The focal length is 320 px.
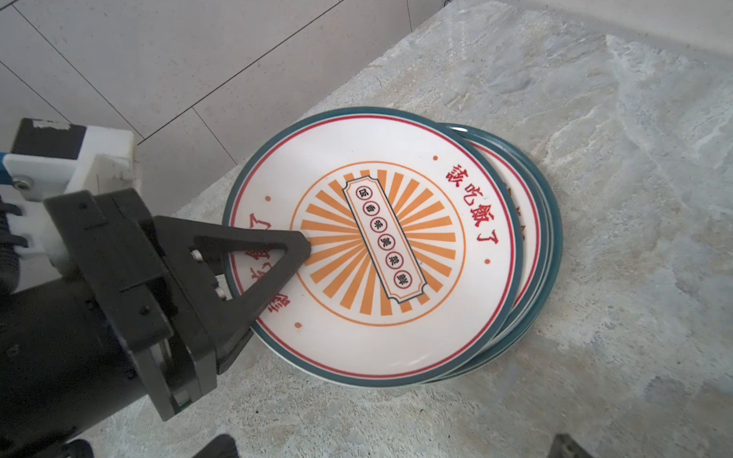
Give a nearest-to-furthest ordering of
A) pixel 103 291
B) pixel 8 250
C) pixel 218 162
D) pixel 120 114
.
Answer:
1. pixel 103 291
2. pixel 8 250
3. pixel 120 114
4. pixel 218 162

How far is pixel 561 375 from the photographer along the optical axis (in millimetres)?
180

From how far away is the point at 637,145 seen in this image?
0.25 m

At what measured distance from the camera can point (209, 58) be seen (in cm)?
38.1

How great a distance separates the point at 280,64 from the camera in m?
0.43

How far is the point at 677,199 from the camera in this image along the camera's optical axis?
220 millimetres

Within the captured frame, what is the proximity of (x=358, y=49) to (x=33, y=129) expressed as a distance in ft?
1.25

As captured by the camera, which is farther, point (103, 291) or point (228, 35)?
point (228, 35)

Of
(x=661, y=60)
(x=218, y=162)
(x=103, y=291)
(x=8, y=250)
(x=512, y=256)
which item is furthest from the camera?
(x=218, y=162)

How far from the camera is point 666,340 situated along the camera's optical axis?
6.91 inches

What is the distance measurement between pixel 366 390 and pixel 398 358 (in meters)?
0.06

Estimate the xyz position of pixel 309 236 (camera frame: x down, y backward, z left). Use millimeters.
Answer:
(6, -209, 36)

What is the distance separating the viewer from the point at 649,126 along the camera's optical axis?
10.21 inches

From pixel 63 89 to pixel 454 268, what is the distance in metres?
0.38

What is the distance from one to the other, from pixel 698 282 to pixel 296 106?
1.459 feet

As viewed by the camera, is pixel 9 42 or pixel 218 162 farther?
pixel 218 162

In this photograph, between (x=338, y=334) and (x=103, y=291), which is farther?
(x=338, y=334)

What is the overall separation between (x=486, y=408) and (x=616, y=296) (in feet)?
0.35

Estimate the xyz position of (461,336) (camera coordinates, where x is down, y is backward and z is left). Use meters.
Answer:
(0.055, -0.169, -0.052)

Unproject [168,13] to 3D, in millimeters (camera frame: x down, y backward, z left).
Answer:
(-189, -345, 186)

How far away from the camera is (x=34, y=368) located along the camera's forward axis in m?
0.11

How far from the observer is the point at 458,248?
0.20 m

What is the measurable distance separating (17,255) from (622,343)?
0.30 metres
